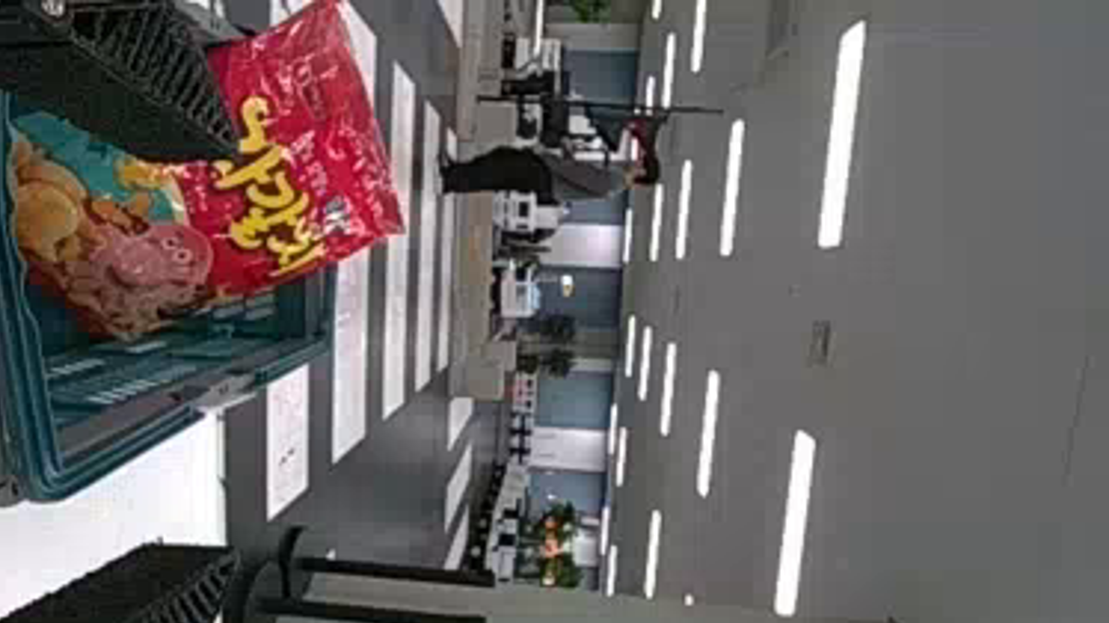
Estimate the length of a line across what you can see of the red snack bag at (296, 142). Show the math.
Physical size ≈ 12.5 cm
Edge pixels: (178, 181), (372, 118)
Size in the image = √((372 − 178)² + (181 − 118)²) = 204 px
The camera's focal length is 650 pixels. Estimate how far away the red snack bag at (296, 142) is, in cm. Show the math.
Distance from the camera = focal length × physical size ÷ size in the image = 650 × 12.5 ÷ 204 = 39.8 cm
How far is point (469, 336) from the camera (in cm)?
721.6
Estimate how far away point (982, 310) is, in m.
2.46
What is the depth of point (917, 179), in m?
2.97
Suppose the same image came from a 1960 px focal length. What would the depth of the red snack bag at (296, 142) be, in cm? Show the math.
Distance from the camera = focal length × physical size ÷ size in the image = 1960 × 12.5 ÷ 204 = 120.1 cm
